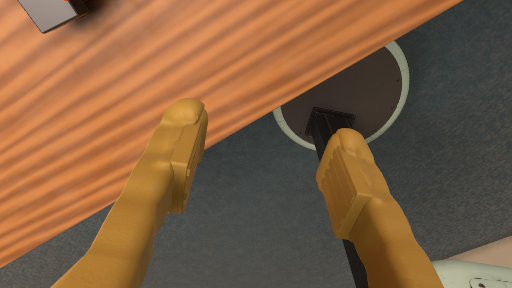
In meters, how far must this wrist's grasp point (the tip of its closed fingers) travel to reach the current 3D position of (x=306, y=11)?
0.211

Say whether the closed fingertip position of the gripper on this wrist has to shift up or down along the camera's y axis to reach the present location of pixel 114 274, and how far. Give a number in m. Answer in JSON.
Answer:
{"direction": "down", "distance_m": 0.025}

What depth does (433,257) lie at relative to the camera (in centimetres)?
166.5

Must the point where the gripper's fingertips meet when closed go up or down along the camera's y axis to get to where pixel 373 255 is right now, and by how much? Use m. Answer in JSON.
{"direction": "down", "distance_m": 0.033}

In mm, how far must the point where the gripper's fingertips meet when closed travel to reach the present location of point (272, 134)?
1138

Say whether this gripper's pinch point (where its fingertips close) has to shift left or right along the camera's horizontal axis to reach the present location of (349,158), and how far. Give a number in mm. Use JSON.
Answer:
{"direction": "right", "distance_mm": 32}

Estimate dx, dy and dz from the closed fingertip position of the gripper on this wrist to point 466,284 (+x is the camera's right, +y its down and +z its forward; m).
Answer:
(0.159, 0.108, 0.108)

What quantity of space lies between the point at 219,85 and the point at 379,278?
0.279m

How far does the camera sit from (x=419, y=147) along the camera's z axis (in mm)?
1302

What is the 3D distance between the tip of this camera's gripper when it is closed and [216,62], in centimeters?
21.2

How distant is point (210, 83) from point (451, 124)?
1.223 m

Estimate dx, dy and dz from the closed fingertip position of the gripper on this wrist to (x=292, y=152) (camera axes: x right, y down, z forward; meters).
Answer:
(0.148, 0.035, 1.181)

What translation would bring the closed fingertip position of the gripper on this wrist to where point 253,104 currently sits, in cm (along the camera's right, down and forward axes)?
(-0.7, -4.4, 21.4)

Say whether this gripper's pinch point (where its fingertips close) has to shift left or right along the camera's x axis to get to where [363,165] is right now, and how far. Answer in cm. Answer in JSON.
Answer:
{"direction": "right", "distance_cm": 3.6}

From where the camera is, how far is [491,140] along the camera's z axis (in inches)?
50.53

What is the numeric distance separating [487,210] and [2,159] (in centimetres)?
180.5

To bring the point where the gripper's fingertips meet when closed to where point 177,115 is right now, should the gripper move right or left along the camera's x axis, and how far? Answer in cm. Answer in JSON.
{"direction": "left", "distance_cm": 3.3}

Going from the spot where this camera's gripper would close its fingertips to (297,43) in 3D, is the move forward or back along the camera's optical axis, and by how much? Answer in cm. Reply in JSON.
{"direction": "forward", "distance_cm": 17.9}

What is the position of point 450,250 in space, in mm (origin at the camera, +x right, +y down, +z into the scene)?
(1007, 552, 1636)

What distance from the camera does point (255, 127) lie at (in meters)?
1.255
